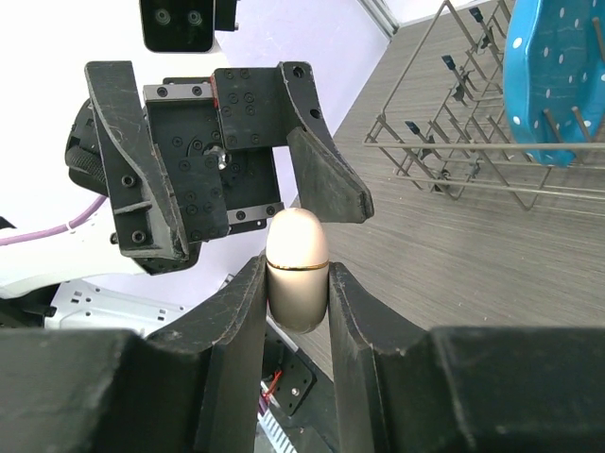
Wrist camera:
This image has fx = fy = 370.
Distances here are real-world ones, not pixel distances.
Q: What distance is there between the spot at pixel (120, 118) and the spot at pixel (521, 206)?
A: The distance is about 14.5 inches.
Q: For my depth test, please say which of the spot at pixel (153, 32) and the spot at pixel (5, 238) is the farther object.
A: Probably the spot at pixel (5, 238).
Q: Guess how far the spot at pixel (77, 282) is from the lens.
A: Maybe 18.0 inches.
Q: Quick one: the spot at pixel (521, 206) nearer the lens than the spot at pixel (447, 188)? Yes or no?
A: Yes
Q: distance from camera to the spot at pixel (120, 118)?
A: 6.9 inches, roughly.
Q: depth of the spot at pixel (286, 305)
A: About 5.1 inches from the camera.
